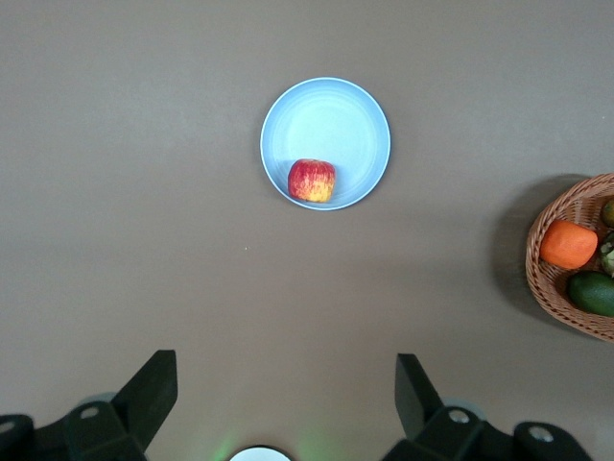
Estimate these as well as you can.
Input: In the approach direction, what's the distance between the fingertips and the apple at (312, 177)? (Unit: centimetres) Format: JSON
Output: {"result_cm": 38.4}
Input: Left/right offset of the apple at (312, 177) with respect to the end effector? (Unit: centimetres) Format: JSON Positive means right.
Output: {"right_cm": 1.3}
